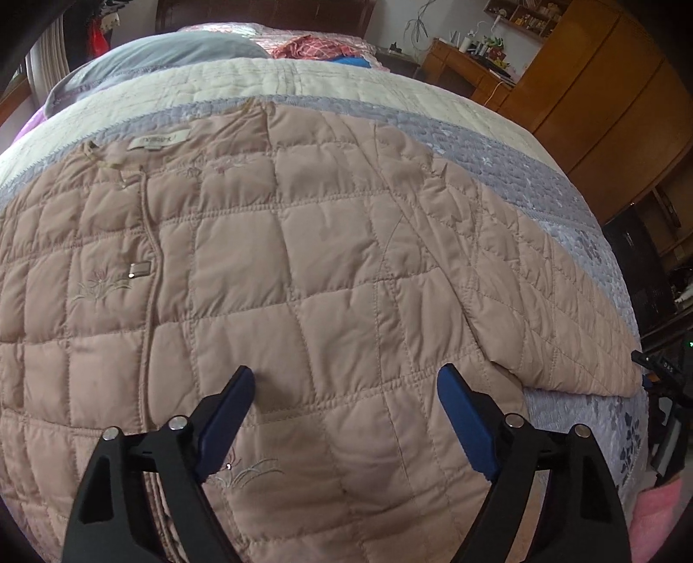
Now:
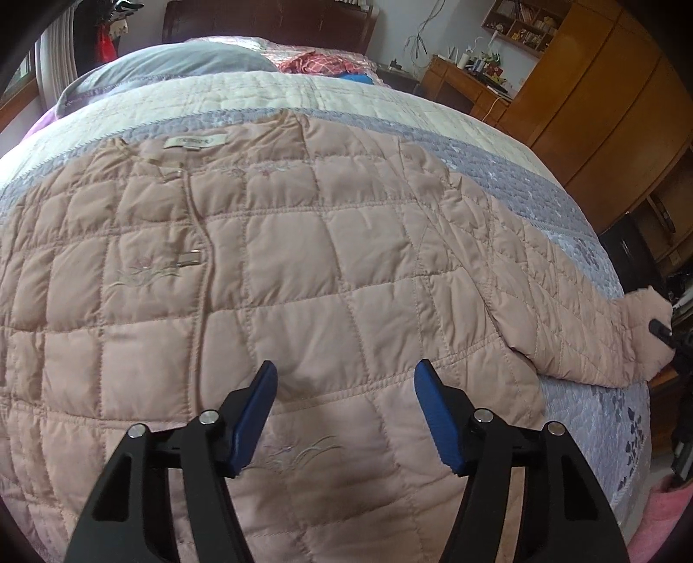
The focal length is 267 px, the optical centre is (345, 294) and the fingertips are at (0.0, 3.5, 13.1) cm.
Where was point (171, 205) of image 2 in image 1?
[126, 213]
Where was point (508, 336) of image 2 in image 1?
[488, 348]
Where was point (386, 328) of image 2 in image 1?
[338, 341]
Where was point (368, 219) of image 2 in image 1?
[328, 215]
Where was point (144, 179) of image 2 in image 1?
[106, 186]
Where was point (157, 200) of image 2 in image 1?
[114, 208]
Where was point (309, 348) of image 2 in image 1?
[252, 363]
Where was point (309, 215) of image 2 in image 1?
[263, 214]
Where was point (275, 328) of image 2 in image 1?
[218, 341]
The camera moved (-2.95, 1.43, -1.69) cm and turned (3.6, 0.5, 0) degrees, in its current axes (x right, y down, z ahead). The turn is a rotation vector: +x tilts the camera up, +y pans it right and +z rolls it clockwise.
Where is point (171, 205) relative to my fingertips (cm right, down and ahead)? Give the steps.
Match in image 1: (126, 213)
Lens distortion: too large to triangulate
Depth by eye ≈ 14.5 cm
Right of the camera ≈ -11.8 cm
Down from the camera ≈ -6.0 cm
Offset = (right, down, depth) - fingertips = (-11.8, -6.0, 14.5) - (0.0, 3.5, 13.1) = (-11.8, -9.5, 1.4) cm
Between the fingers? no
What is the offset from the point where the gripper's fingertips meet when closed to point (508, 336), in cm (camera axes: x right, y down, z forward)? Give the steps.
Match in image 1: (488, 348)
Lens distortion: noticeable, but triangulation still works here
Without the rotation = (488, 348) rotated by (-3.6, -0.5, 0) degrees = (487, 365)
Shift in y = 365 - 336 = 29 px
Pixels from centre = 365 - 294 = 71 px
Depth = (focal length × move down - pixels from centre × move ahead) / shift = (267 × 1.43 - 71 × (-1.69)) / 29 = (381.81 - (-119.99)) / 29 = 501.8 / 29 = 17.3 cm
Right of the camera ≈ 12.3 cm
Down from the camera ≈ 3.2 cm
Offset = (right, down, depth) - fingertips = (12.3, 3.2, 17.3) - (0.0, 3.5, 13.1) = (12.3, -0.3, 4.2) cm
Between the fingers? no
